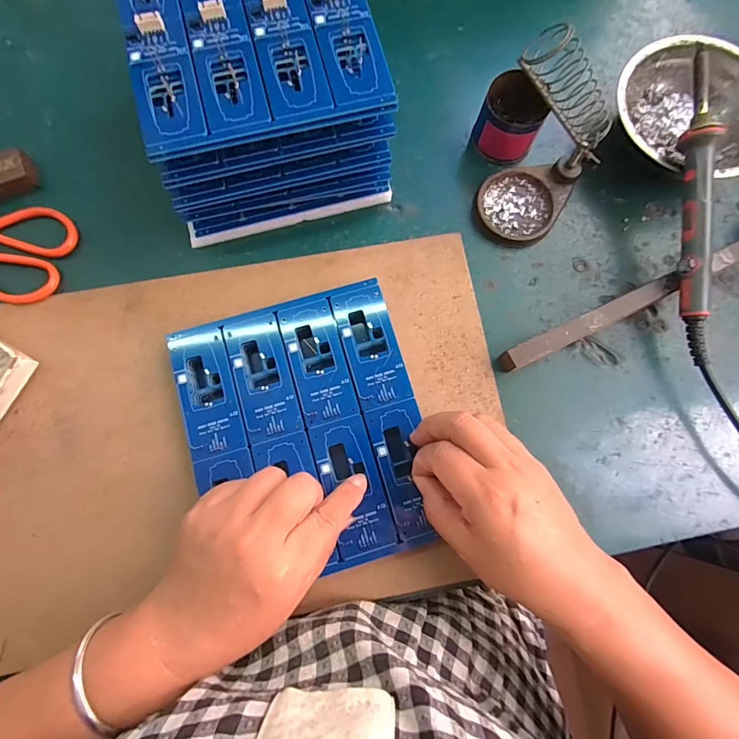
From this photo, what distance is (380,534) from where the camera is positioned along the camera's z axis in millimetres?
271

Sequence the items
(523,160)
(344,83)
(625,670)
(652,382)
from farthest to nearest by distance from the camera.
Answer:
(523,160) → (652,382) → (344,83) → (625,670)

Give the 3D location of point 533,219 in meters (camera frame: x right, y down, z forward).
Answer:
(0.137, -0.125, 0.334)

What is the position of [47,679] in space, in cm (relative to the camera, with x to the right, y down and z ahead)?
(-16.9, 16.3, 20.9)

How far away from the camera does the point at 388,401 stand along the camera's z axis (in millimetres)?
288

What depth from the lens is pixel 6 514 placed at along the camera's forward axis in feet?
0.938

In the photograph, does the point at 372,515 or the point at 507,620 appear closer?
the point at 372,515

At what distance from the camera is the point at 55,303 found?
1.033ft

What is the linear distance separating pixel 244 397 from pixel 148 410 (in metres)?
0.079

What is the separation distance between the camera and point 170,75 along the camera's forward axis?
0.256 meters

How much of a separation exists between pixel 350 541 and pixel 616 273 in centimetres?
30.0

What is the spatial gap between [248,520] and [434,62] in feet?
1.367

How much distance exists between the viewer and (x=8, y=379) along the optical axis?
11.15 inches

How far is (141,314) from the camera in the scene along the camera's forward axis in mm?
314

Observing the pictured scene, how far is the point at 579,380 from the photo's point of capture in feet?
1.029

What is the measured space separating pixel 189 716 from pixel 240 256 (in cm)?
29.6

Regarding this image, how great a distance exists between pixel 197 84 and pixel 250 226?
0.097m

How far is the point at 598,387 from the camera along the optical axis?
31.3 centimetres

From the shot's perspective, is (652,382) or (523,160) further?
(523,160)

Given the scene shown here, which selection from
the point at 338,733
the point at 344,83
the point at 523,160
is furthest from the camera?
the point at 523,160

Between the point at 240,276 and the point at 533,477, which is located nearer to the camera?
the point at 533,477

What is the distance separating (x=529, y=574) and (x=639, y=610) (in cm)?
6.5

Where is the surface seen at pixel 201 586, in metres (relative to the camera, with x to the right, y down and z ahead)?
(-0.089, 0.115, 0.211)
